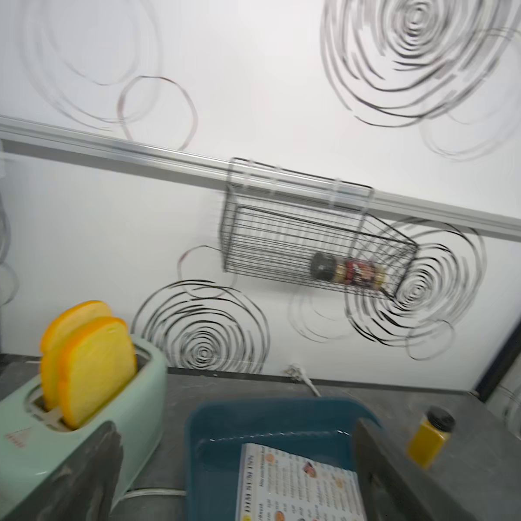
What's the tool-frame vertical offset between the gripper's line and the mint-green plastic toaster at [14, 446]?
down 19.3 cm
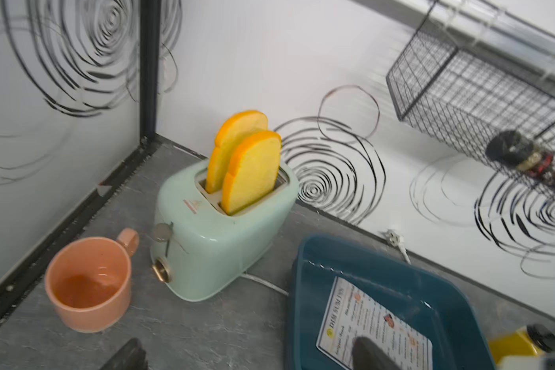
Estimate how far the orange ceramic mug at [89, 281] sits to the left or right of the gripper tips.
left 22.2 cm
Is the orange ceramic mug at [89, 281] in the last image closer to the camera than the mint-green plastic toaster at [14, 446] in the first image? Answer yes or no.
no
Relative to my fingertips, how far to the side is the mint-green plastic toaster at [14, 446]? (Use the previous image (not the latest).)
left 21.8 cm
